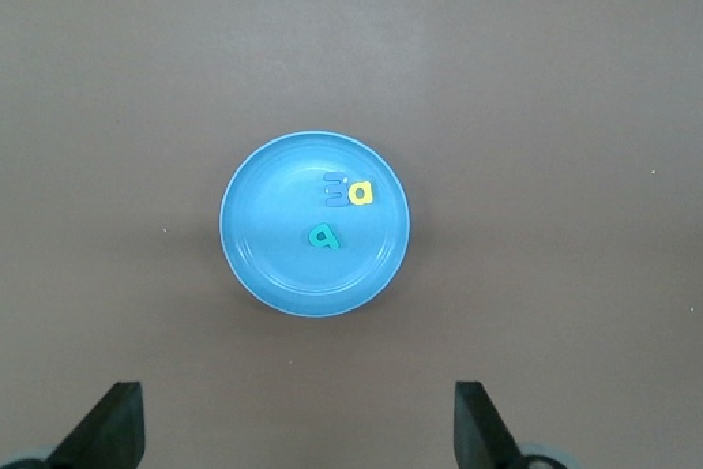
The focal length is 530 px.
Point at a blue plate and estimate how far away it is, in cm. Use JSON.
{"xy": [316, 222], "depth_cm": 57.0}
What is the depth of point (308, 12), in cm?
54.6
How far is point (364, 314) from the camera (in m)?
0.591
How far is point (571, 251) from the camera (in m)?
0.589
